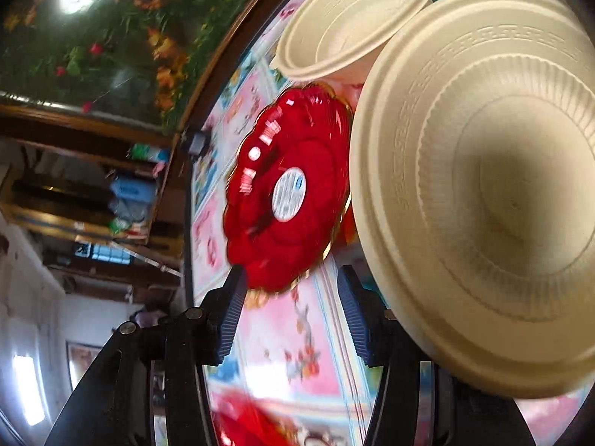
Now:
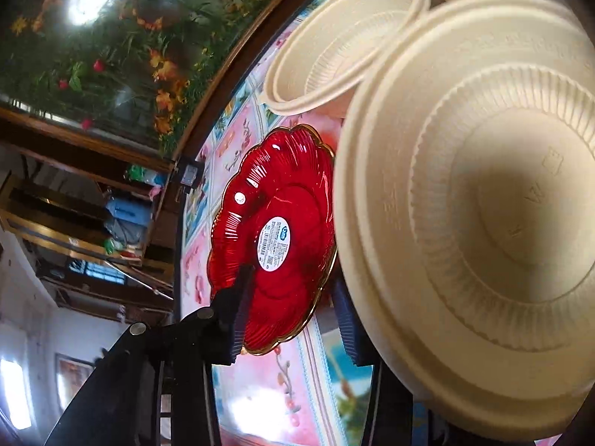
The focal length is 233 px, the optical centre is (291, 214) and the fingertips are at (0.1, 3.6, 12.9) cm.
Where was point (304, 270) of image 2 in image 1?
[320, 214]
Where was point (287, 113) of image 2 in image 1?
[299, 79]
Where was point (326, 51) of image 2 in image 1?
[336, 21]
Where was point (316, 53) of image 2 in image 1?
[327, 22]
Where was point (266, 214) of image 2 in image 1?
[280, 168]
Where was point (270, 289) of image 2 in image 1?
[286, 237]
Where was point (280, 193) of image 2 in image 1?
[294, 147]
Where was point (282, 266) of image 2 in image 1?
[298, 213]
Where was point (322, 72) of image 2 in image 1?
[334, 40]
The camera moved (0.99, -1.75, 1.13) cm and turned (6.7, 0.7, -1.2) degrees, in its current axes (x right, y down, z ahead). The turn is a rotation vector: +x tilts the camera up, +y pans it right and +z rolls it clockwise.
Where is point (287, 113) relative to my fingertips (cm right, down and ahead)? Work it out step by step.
Same point in image 1: (299, 79)
Lens distortion: too large to triangulate
Estimated depth ≈ 13.5 cm
Right of the camera ≈ -0.2 cm
Down from the camera ≈ -6.3 cm
Offset = (right, down, depth) − fingertips = (-0.2, -6.3, 13.5) − (0.1, 3.6, 12.9) = (-0.3, -9.9, 0.6) cm
If I closed now, would that point be between the fingertips? no
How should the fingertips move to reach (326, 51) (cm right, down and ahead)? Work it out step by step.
Same point in image 1: (336, 21)
Lens distortion: too large to triangulate
Estimated depth ≈ 17.4 cm
Right of the camera ≈ 3.3 cm
Down from the camera ≈ -15.1 cm
Offset = (right, down, depth) − fingertips = (3.3, -15.1, 17.4) − (0.1, 3.6, 12.9) = (3.2, -18.7, 4.5) cm
If I closed now, would that point be between the fingertips? no
